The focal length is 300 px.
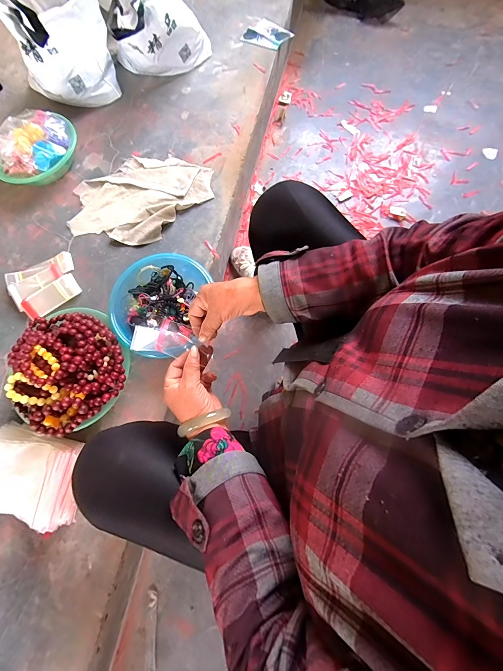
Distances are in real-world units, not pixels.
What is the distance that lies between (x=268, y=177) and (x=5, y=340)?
911 millimetres

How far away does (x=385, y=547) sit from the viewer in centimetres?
19.5

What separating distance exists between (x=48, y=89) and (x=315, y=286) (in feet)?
3.36

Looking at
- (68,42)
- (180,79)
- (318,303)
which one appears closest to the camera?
(318,303)

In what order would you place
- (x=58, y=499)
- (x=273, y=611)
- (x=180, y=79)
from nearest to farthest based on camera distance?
1. (x=273, y=611)
2. (x=58, y=499)
3. (x=180, y=79)

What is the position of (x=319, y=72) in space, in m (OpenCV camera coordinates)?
(0.274, -1.092, 1.121)

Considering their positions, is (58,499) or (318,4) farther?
(318,4)

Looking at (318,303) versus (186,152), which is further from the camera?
(186,152)

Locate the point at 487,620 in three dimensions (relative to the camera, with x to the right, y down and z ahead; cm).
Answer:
(9.6, 11.5, 15.3)

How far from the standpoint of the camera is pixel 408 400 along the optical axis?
0.22 m

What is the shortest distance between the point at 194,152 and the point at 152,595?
1114 millimetres

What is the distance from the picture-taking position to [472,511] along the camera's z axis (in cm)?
15.4

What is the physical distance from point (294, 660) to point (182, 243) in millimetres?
700

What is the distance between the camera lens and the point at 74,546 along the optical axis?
0.59 meters

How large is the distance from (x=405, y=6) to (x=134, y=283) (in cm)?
167.7

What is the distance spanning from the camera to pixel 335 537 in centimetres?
22.4

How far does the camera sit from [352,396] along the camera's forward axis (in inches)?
9.86

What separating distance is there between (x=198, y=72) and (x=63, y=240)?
729mm

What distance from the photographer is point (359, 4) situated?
1183mm

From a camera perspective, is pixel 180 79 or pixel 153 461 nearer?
pixel 153 461

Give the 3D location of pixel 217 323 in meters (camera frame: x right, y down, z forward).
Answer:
(-0.053, -0.023, 0.426)

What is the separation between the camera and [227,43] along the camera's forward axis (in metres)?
0.90

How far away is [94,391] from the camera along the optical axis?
0.55 m
